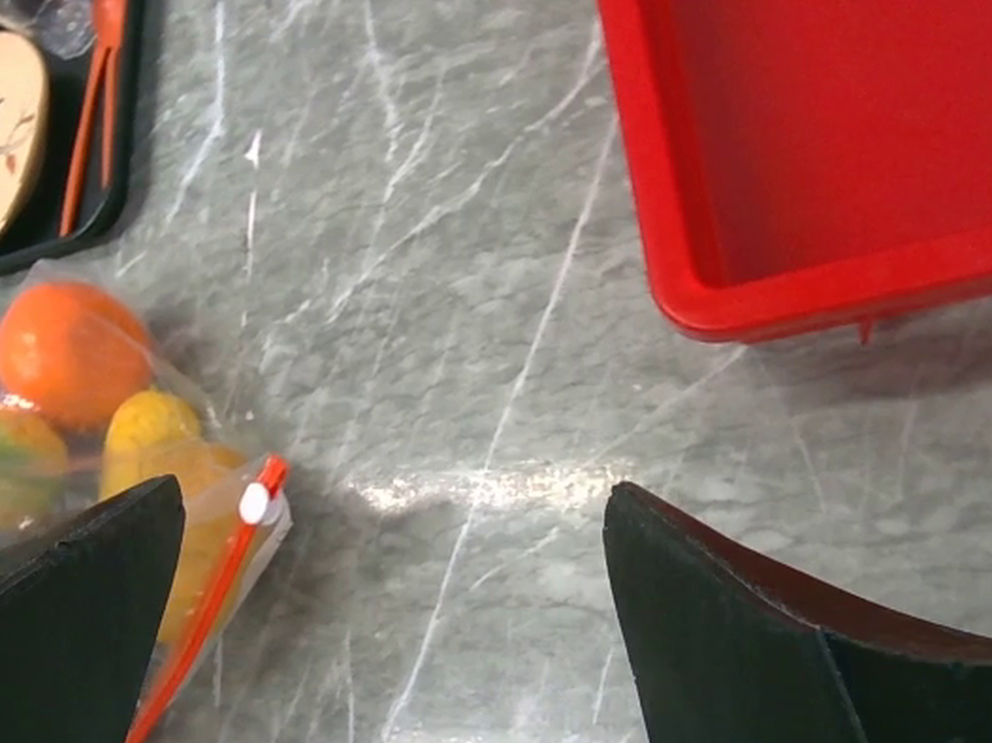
### Hey, how wide's the orange fruit at pixel 70,347? (in inches) Format: JSON
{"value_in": 3}

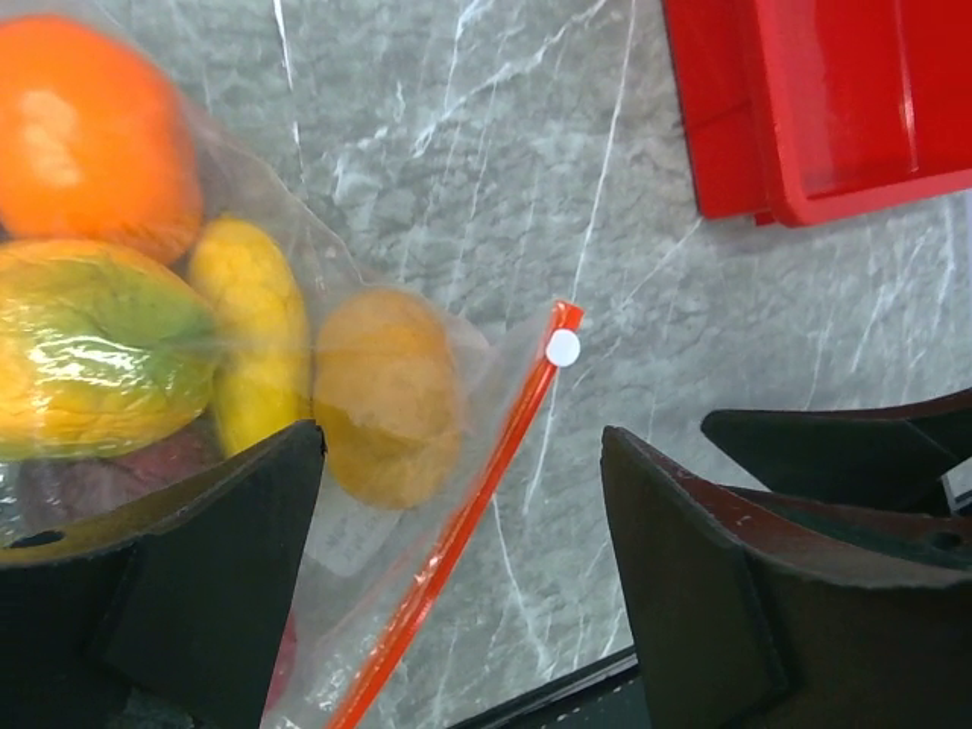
### Hey, how wide's the yellow fruit at pixel 386,380? (in inches) Format: JSON
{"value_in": 2}

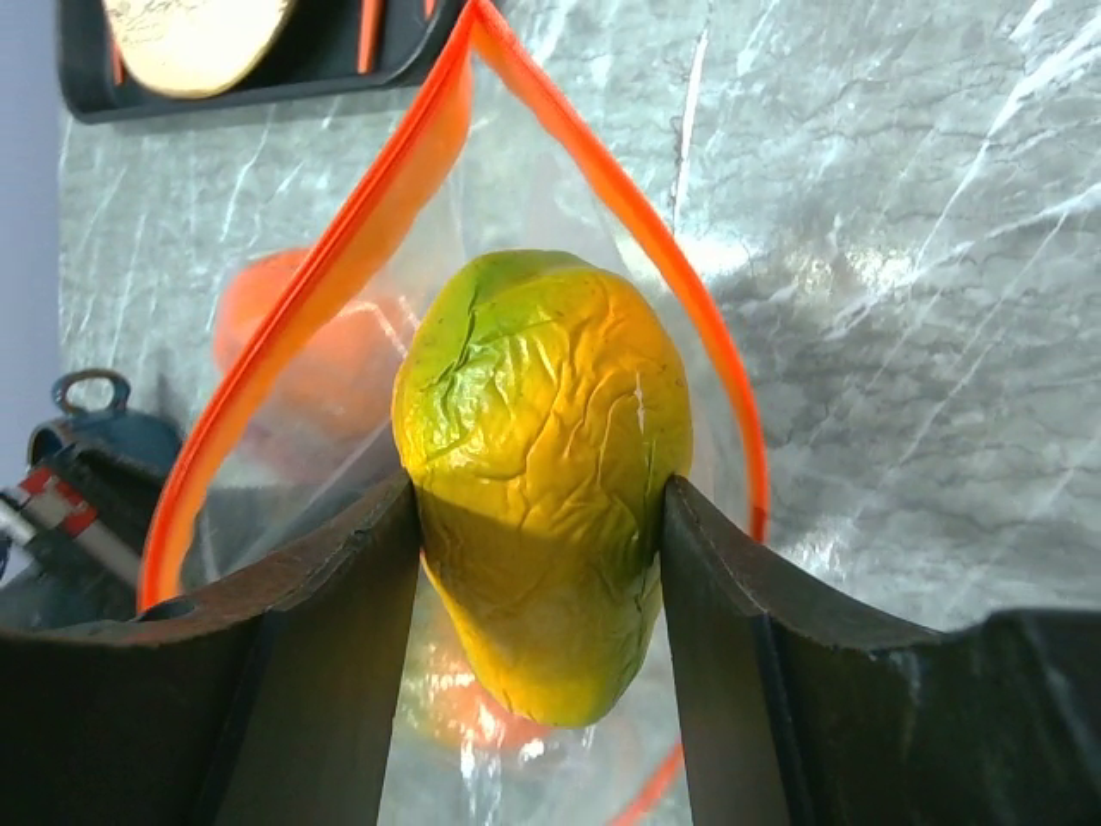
### Hey, how wide's the fruit at pixel 544,412? (in inches) Format: JSON
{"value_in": 2}

